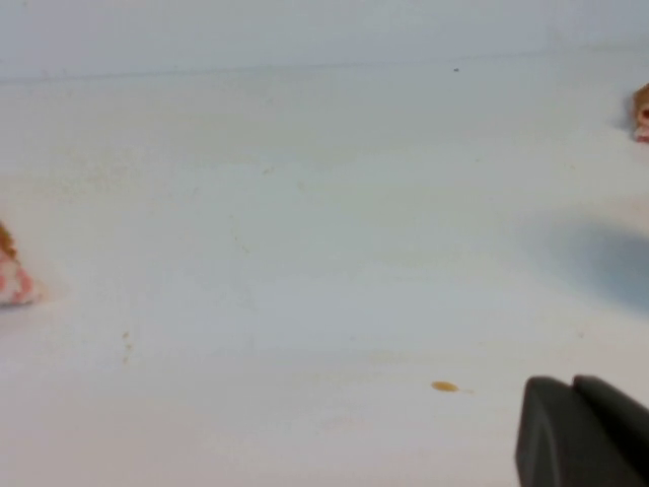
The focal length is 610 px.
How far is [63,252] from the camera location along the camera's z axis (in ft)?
1.150

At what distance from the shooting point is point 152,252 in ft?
1.153

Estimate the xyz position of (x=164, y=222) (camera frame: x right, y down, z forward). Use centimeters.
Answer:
(-9.2, -1.7, 37.1)

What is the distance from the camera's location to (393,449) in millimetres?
264

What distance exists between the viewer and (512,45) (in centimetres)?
54.1

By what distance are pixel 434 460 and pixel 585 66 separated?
1.330 feet

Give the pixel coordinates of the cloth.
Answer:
(12, 278)

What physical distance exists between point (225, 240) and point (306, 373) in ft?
0.347

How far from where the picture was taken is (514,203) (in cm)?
38.9

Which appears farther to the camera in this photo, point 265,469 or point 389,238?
point 389,238

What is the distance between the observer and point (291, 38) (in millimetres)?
511

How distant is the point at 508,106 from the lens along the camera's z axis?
478mm

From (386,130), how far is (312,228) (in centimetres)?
12.4

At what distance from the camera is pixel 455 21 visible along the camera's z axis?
519 millimetres

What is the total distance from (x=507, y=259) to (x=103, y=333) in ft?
0.729

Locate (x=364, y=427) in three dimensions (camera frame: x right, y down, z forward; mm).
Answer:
(21, 78, 271)

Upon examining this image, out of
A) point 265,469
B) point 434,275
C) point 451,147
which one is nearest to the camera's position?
point 265,469

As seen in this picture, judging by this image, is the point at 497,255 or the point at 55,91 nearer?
the point at 497,255
